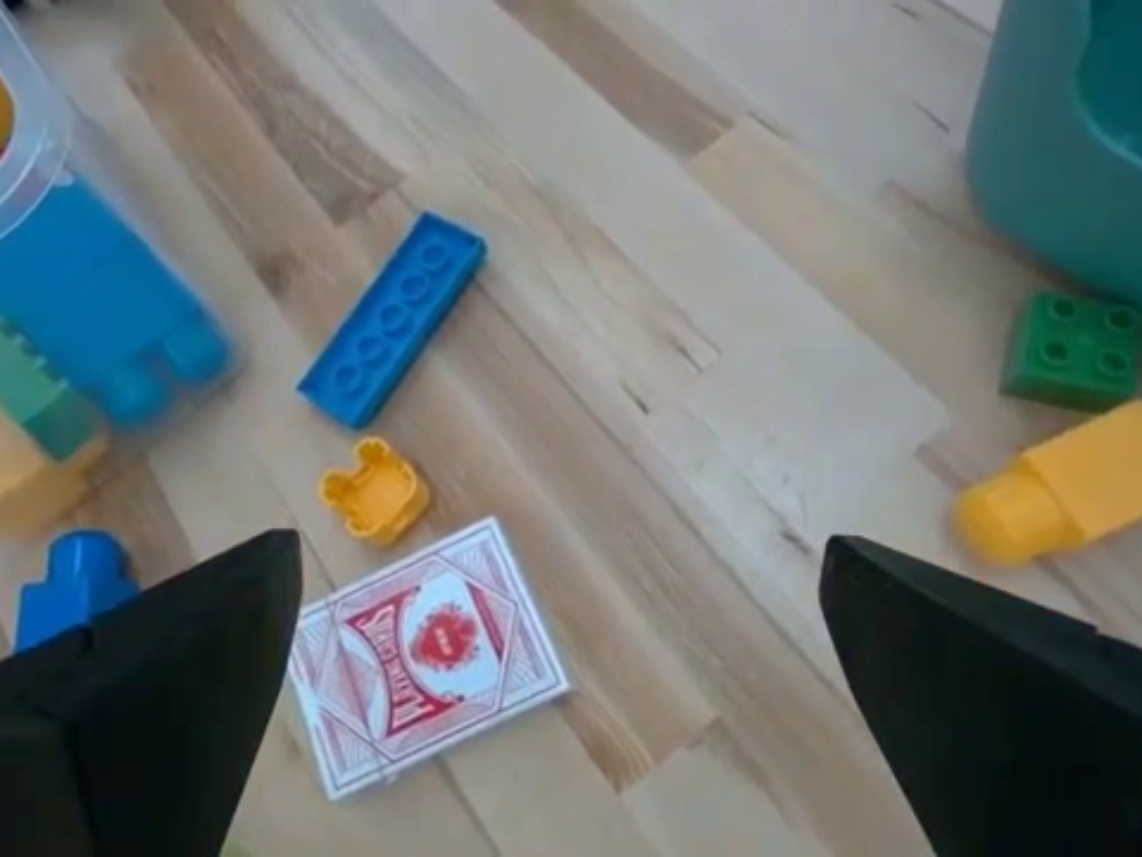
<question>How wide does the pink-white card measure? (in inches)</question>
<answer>3.5</answer>
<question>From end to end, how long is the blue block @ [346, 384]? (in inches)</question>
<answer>3.8</answer>
